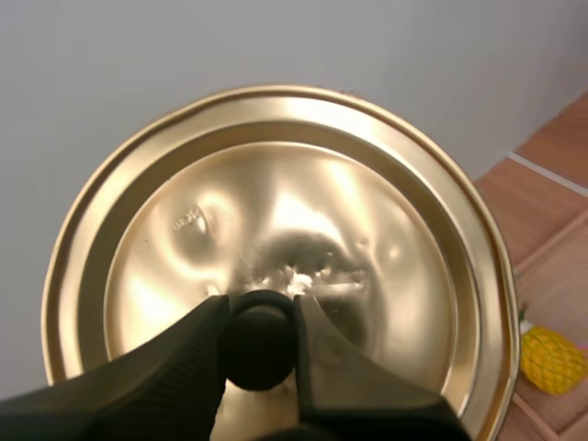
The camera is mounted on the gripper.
Pixel (528, 138): how much farther than pixel (394, 243)? Answer in a sentence. From the camera, pixel (528, 138) is more distant than pixel (394, 243) by 46.0 centimeters.
In this picture, how far from the camera is pixel (453, 360)? Answer in a sentence. The z-distance from the camera to pixel (453, 360) is 13.3 centimeters.
From this vantage point, how far off is the gold lid at (303, 203)? Answer in a sentence. Measured from the camera, the gold lid at (303, 203) is 14.1 centimeters away.
What's the 3D distance the gold lid at (303, 203) to pixel (394, 243)? Answer in a sentence. A straight line from the gold lid at (303, 203) to pixel (394, 243) would be 3.9 centimeters long.
How much farther from the camera is pixel (7, 126) than pixel (306, 177)? Answer in a sentence. With pixel (306, 177) set to zero depth, pixel (7, 126) sits at 8.3 centimeters.
Find the distance between pixel (487, 48) and the camera. Answer in a sentence. Pixel (487, 48) sits 42.2 centimeters from the camera.
Tell me the distance from the viewpoint to pixel (307, 129). Answer in a sentence. From the lens, pixel (307, 129) is about 13.4 centimeters away.
Estimate the distance that separates pixel (453, 360) and pixel (306, 177). Answer in a sentence. The vector from pixel (453, 360) to pixel (306, 177) has a length of 8.9 centimeters.
